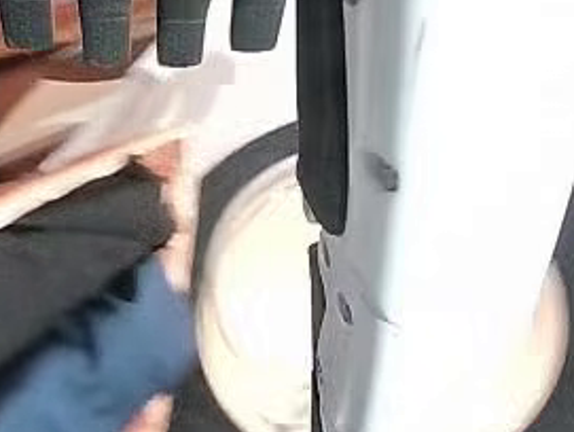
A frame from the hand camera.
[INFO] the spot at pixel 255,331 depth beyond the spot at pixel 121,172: 187 millimeters
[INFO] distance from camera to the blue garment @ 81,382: 391 millimeters
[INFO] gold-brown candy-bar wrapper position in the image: no gold-brown candy-bar wrapper in this image
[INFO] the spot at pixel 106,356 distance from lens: 405 millimeters
